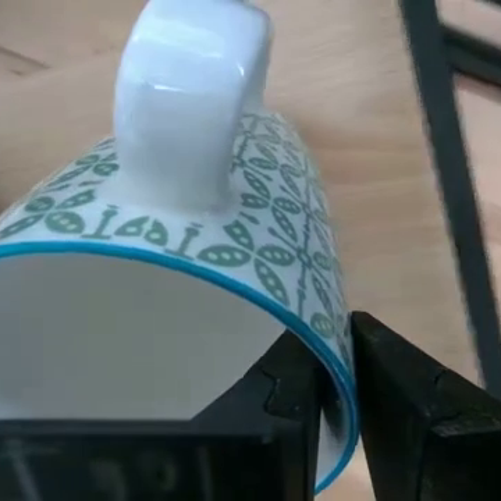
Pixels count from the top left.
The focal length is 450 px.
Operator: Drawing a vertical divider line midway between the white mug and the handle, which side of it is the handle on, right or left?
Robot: right
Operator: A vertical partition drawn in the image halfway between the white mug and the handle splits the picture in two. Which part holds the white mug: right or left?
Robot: left
